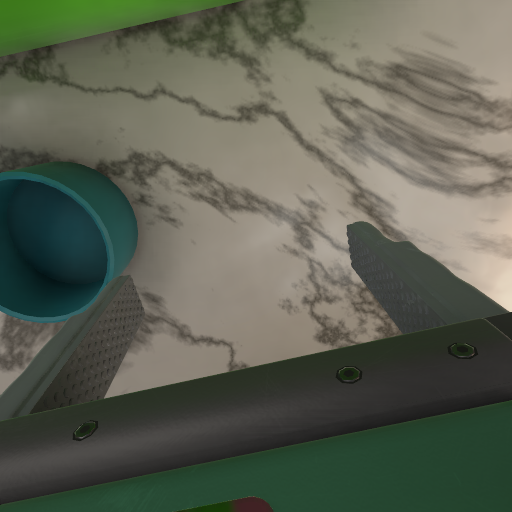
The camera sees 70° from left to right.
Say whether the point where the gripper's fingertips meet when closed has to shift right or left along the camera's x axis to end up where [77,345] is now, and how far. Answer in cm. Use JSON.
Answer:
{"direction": "left", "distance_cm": 5.5}

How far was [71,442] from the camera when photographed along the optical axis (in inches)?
2.61

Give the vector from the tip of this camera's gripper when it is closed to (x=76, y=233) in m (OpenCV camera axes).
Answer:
(-0.125, -0.024, 0.081)

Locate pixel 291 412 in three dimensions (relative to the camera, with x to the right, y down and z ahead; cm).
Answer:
(0.6, 2.6, 6.1)

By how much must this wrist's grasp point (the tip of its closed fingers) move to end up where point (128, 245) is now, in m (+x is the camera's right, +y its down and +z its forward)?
(-0.081, -0.015, 0.064)

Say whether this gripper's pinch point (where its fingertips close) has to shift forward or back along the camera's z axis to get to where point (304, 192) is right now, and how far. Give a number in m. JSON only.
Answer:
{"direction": "forward", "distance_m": 0.081}

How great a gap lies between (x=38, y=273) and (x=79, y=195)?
10.4 cm

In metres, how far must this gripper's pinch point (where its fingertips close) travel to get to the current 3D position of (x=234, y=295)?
0.111

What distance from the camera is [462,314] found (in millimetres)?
91

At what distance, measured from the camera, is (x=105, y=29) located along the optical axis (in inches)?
8.50

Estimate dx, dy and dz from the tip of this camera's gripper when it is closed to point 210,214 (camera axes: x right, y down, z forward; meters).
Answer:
(-0.027, -0.038, 0.084)

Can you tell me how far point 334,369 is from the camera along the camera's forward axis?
6.8 centimetres

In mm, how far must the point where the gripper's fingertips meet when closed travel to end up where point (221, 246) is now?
96

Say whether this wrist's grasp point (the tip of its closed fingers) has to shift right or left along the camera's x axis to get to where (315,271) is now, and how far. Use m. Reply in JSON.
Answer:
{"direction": "right", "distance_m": 0.054}

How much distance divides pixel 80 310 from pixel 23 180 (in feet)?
0.336

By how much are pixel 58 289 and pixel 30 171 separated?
98 mm

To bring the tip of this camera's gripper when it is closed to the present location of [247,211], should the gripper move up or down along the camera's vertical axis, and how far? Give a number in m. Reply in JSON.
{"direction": "up", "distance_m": 0.041}

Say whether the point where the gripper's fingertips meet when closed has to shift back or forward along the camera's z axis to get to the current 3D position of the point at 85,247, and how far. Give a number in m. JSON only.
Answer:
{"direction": "forward", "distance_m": 0.085}

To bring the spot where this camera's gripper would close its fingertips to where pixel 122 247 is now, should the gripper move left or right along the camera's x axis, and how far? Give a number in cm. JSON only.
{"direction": "left", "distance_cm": 8.0}

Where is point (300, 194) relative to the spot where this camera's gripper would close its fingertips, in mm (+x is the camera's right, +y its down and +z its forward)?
(40, -53, 82)
